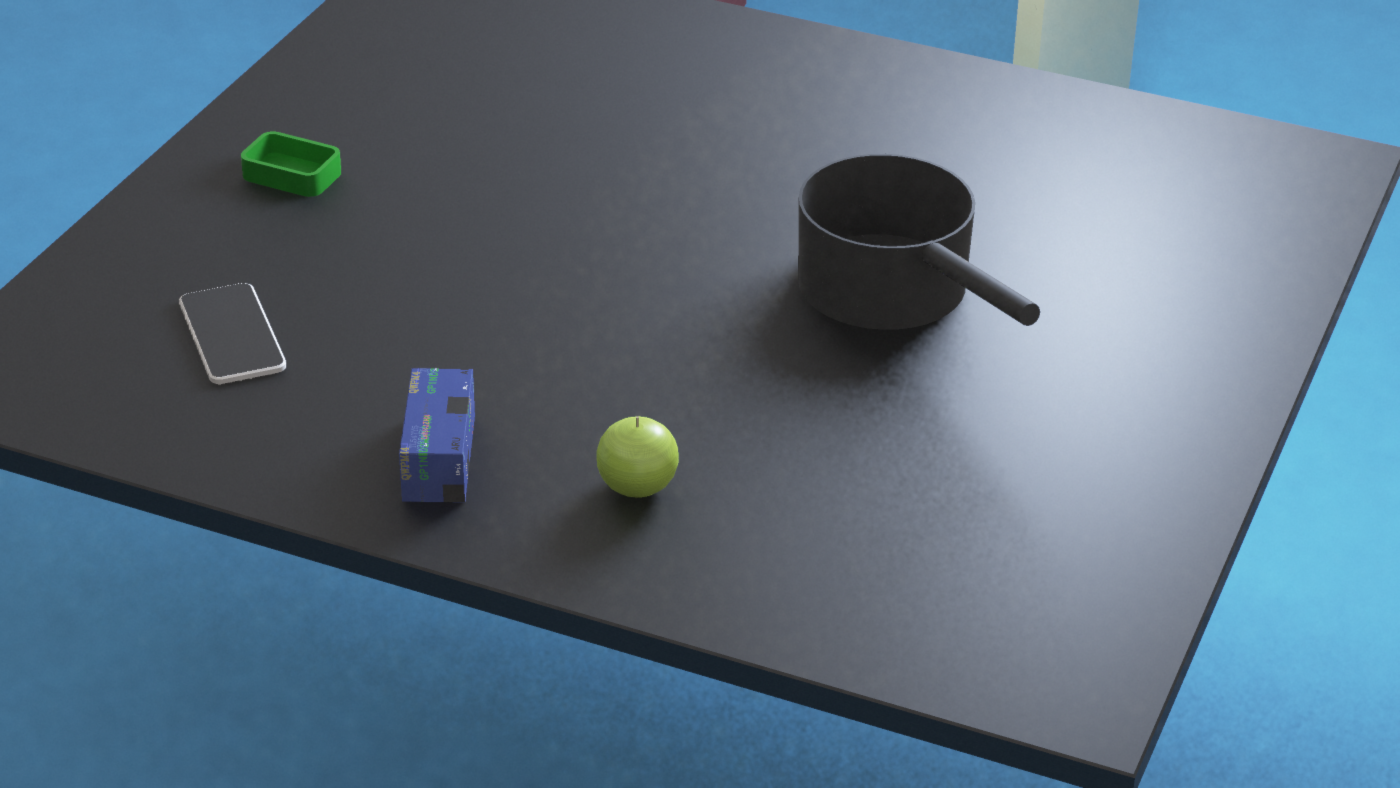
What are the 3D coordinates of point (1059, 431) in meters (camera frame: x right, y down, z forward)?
(0.328, 0.034, 2.579)

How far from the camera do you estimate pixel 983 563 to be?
242.5 cm

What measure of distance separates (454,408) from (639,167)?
1.720ft

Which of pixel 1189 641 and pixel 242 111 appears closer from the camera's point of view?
pixel 1189 641

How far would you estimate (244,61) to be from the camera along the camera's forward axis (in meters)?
4.474

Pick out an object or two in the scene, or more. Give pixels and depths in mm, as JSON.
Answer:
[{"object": "pot", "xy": [892, 217], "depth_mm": 2823}, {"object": "box", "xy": [437, 435], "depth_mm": 2473}]

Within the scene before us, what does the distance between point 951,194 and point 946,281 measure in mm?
112

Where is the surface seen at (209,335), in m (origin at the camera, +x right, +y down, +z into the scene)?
(-0.464, -0.055, 2.671)

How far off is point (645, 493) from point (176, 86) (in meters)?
2.161

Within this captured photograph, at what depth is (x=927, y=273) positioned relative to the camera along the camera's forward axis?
8.783 ft

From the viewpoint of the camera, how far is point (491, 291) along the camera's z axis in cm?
275.1

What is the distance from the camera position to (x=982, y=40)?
455.9 cm

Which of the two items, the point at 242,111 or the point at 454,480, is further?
the point at 242,111

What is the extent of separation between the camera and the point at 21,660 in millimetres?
3324

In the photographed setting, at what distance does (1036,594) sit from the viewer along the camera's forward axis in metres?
2.393

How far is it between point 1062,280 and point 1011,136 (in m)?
0.275

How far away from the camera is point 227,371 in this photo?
2625mm

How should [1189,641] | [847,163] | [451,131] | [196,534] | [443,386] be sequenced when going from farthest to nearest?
[196,534] → [451,131] → [847,163] → [443,386] → [1189,641]
